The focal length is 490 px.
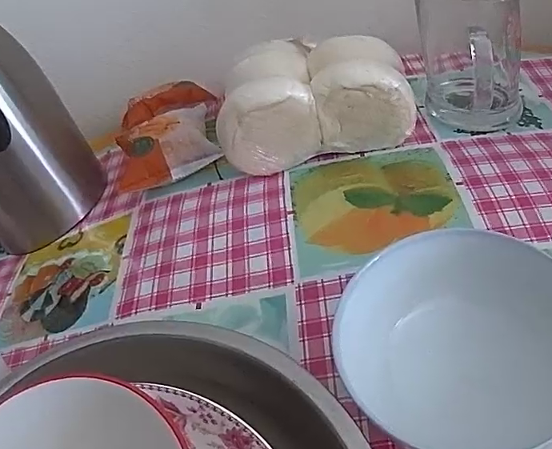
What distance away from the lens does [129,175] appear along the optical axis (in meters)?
0.400

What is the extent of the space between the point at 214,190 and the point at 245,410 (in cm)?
23.5

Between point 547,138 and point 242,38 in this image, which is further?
point 242,38

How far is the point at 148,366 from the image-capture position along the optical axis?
214 millimetres

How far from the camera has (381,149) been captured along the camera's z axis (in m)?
0.384

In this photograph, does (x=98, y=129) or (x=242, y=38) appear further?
(x=98, y=129)

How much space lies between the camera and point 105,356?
22.2cm

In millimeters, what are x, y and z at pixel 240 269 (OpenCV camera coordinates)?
(-23, 29, 321)

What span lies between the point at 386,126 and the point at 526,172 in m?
0.107

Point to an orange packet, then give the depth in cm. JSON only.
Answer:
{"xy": [167, 131], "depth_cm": 40.9}

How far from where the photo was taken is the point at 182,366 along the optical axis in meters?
0.209

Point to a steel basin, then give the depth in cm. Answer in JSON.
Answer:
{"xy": [351, 427], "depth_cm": 16.8}

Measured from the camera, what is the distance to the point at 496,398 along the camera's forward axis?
18.9 centimetres

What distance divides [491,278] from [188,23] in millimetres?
435

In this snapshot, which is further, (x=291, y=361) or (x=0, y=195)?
(x=0, y=195)

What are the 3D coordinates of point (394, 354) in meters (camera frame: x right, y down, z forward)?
(0.055, 0.057, 0.214)

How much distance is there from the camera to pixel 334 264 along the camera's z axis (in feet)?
0.994

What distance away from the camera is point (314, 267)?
30.6cm

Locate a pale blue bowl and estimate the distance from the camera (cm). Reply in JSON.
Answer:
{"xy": [471, 347], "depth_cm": 21.0}

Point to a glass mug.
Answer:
[471, 51]

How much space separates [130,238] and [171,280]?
73 mm
